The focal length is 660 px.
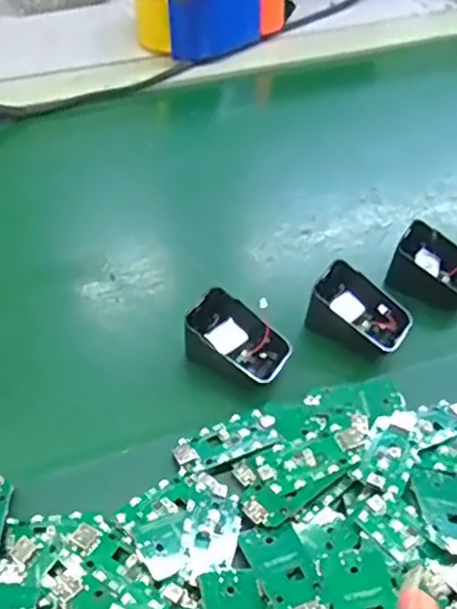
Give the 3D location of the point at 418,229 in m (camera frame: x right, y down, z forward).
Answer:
(0.139, -0.051, 0.519)

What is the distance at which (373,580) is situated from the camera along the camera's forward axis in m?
0.325

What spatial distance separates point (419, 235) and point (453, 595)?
10.93 inches

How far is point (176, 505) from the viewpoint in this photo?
358 mm

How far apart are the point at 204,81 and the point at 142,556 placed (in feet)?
1.844

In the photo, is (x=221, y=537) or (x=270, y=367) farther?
(x=270, y=367)

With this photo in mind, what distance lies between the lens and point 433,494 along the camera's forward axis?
1.229 feet

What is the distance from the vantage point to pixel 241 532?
0.352 metres

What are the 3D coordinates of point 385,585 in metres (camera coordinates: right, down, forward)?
(0.080, 0.143, 0.321)

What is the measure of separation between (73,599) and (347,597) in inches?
5.45

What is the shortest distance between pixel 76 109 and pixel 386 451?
0.486 meters

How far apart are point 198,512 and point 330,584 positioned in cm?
8.0

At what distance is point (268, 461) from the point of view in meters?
0.383

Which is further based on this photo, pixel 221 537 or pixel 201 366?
pixel 201 366

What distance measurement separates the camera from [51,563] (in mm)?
326

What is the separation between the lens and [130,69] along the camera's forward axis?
0.723 m

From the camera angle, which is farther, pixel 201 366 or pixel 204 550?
pixel 201 366

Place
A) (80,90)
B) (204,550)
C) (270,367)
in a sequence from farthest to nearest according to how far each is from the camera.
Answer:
(80,90), (270,367), (204,550)

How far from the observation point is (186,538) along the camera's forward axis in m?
0.340

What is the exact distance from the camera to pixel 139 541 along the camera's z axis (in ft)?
1.094

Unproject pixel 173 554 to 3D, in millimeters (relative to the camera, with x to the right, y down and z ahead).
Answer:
(-29, 134, 332)

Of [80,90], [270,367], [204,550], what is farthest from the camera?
[80,90]
